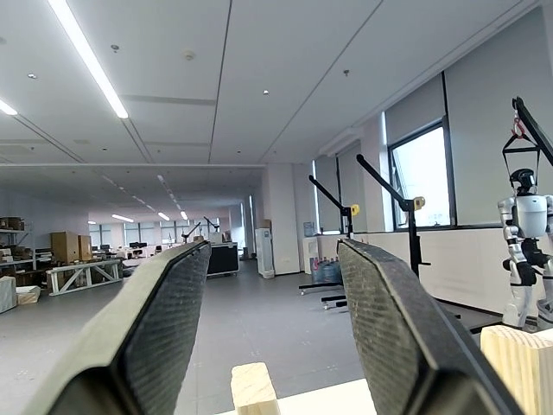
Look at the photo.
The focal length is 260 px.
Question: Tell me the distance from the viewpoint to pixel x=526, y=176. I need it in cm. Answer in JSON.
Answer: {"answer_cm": 174.7}

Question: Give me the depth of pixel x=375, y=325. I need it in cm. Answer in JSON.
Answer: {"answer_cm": 7.3}

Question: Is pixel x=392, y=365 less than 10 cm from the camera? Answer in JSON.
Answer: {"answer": true}

